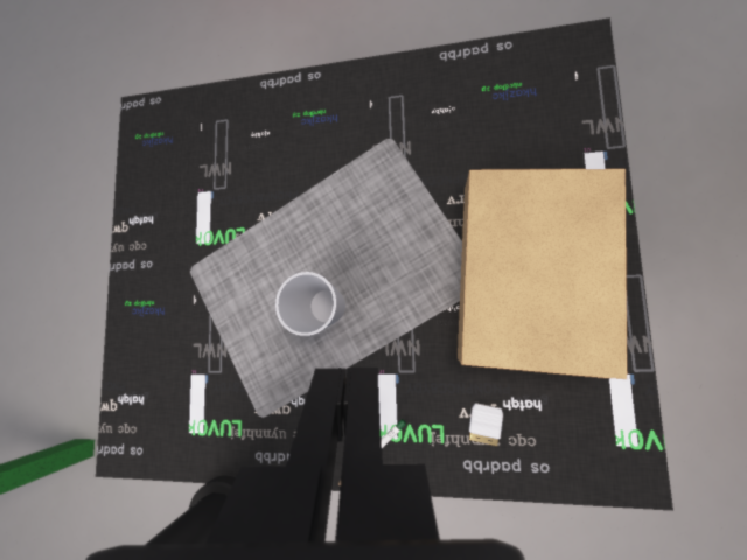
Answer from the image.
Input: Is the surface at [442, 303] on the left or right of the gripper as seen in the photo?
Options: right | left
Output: right
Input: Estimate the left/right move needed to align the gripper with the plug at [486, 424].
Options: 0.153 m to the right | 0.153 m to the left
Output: 0.153 m to the right
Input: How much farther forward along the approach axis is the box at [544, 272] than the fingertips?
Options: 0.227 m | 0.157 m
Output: 0.227 m
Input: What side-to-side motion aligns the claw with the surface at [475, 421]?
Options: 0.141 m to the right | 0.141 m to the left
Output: 0.141 m to the right
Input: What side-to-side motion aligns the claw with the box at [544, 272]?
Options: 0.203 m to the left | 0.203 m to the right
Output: 0.203 m to the right
